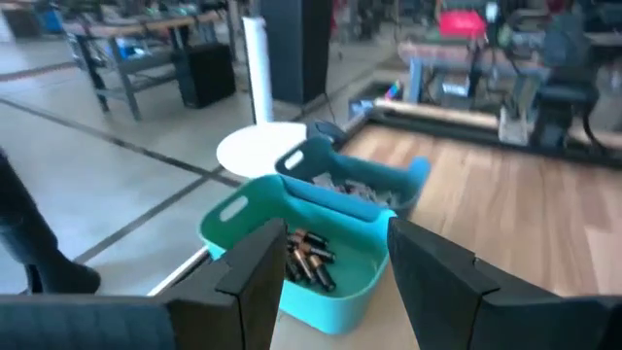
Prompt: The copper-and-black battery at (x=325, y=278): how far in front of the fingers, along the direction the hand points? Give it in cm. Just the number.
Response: 20.9

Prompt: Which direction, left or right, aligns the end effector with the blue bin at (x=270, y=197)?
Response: left

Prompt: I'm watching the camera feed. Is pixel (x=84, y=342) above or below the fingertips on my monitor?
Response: below

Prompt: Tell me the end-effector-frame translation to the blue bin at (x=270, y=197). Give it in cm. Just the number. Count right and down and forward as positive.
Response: (-7.0, 11.8, 30.1)

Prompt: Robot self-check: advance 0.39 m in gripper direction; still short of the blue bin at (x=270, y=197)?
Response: no

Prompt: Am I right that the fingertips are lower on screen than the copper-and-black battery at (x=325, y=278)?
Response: no

